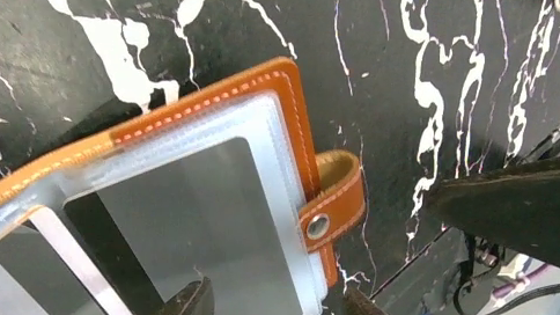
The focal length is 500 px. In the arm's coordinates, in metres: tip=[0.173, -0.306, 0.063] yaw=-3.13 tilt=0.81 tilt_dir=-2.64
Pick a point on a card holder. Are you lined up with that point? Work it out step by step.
Card holder: pixel (196, 193)
Where the gripper would land if it went straight down: (221, 256)
Offset right in the picture ≈ -0.008 m
Offset up in the picture ≈ 0.026 m
Picture right, in the arm's axes = (cos(yaw), sin(yaw)) = (cos(-3.13), sin(-3.13)) = (-1.000, -0.012)
Picture up, in the arm's axes = (-sin(yaw), cos(yaw)) = (0.012, -1.000)
Move = offset right × picture right + offset up × picture up = -0.008 × (-1.000, -0.012) + 0.026 × (0.012, -1.000) = (0.008, -0.026) m
New position = tip + move = (0.173, -0.306) + (0.008, -0.026) = (0.181, -0.332) m
Distance to move = √(0.008² + (-0.026)²) = 0.027 m
Lined up (within 0.02 m)? 0.027 ≥ 0.02, so no
